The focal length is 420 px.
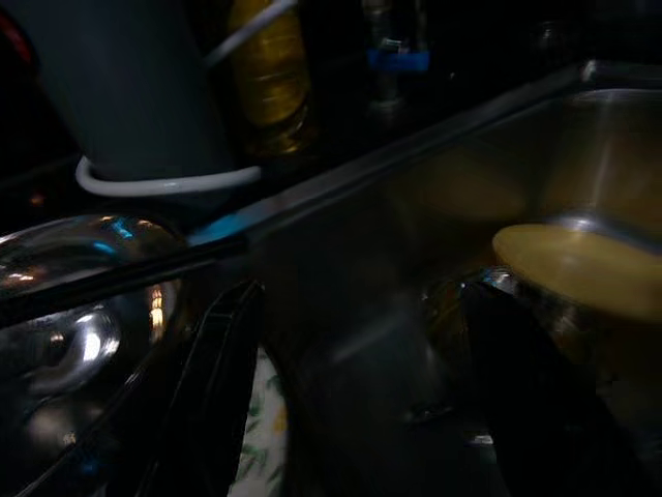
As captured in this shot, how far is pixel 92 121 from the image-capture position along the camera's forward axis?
0.946ft

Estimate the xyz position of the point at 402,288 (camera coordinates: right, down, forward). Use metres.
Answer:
(0.085, 0.050, 0.489)

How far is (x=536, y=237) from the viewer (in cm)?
51.8

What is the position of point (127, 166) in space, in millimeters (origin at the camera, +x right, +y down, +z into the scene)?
(-148, -58, 306)

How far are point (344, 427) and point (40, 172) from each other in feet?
1.194

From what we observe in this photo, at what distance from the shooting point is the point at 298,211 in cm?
38.7

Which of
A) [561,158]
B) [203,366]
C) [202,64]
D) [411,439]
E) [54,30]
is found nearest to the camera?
[203,366]

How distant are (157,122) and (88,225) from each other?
0.405 ft

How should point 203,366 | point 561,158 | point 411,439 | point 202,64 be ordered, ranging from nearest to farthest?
point 203,366 → point 202,64 → point 411,439 → point 561,158

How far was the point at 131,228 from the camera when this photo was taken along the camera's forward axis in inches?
7.90

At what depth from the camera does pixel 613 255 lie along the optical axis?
0.504m

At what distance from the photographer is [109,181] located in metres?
0.315

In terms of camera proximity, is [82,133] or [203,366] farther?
[82,133]

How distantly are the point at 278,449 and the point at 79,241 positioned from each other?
13.4 centimetres

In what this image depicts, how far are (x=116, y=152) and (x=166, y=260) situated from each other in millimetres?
183

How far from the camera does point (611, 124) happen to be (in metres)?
0.466

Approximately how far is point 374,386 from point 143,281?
1.079 feet

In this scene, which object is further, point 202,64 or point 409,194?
point 409,194

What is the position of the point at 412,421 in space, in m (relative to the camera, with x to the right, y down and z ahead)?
(0.080, 0.172, 0.405)

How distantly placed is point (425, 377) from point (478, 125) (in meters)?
0.273

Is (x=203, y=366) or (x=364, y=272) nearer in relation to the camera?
(x=203, y=366)

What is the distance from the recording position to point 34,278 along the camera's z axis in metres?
0.194

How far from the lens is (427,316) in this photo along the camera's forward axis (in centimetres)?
46.4
